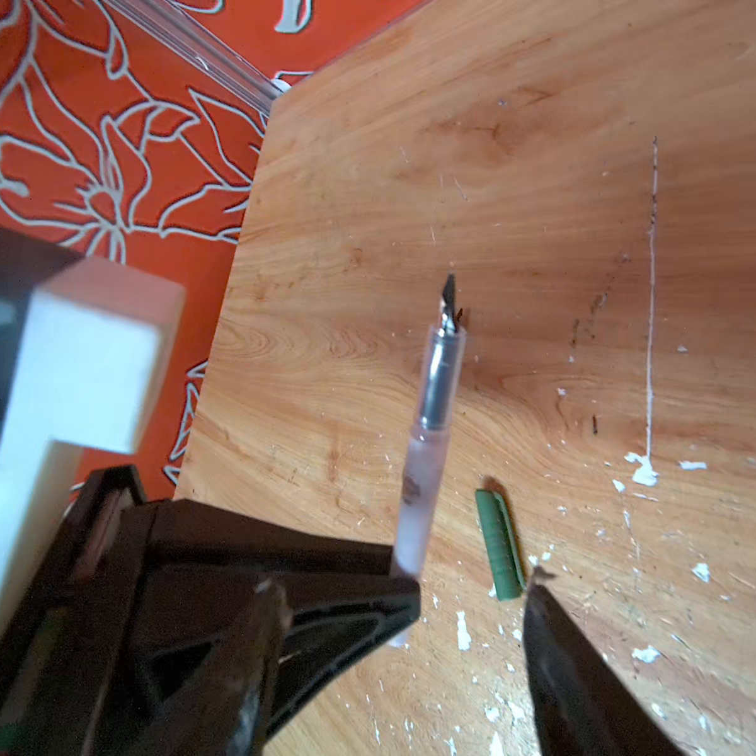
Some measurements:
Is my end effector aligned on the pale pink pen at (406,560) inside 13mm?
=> No
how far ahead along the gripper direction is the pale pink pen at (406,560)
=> The pale pink pen at (406,560): 3.2cm.
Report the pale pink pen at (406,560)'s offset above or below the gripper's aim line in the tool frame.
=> Move the gripper 2.4cm down.
